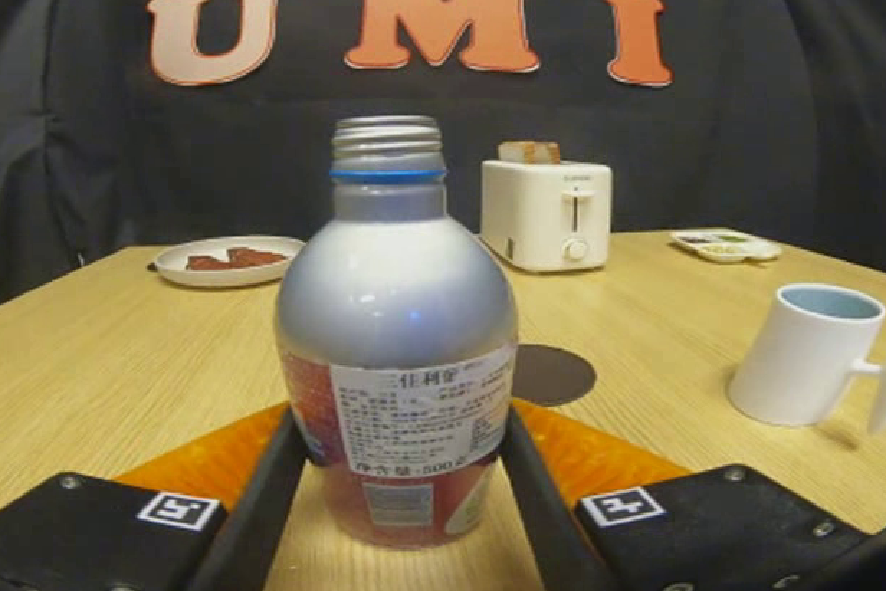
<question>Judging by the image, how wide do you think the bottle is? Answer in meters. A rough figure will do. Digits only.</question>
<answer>0.06</answer>
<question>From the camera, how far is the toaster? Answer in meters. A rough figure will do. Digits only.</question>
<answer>0.47</answer>
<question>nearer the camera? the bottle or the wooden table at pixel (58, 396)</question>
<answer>bottle</answer>
